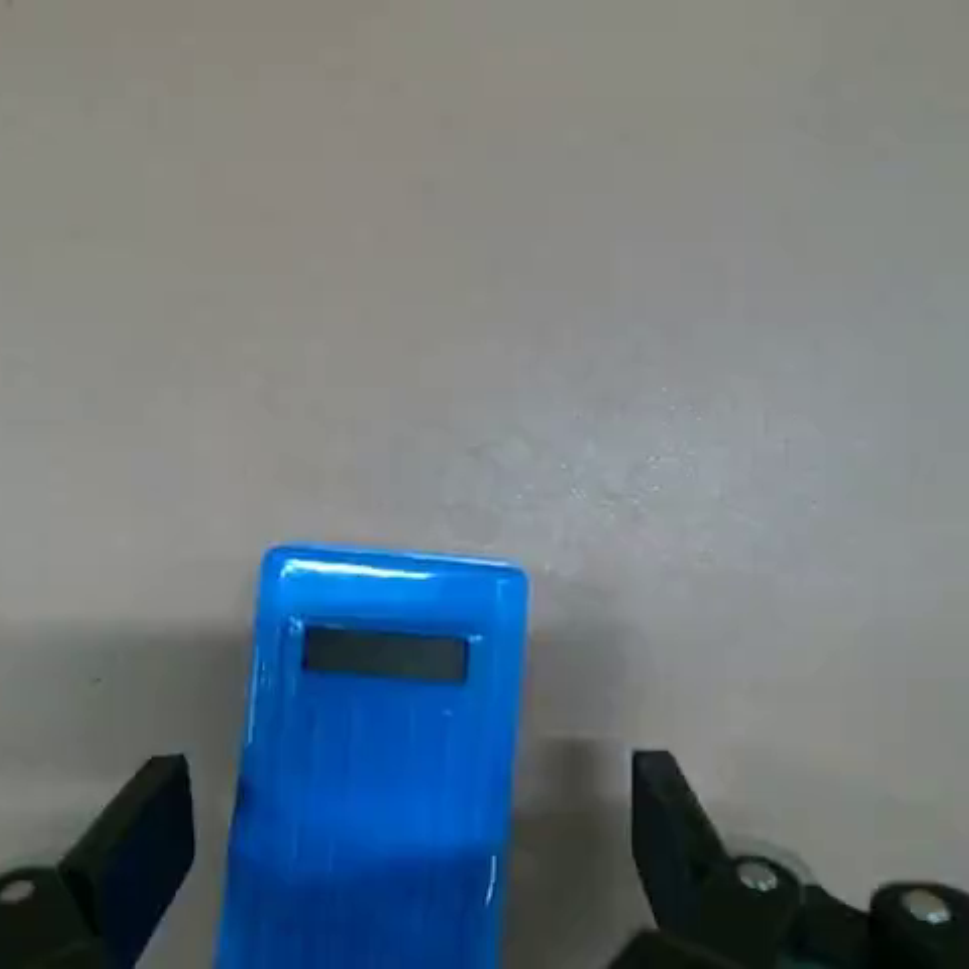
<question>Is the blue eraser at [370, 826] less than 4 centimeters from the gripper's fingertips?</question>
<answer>yes</answer>
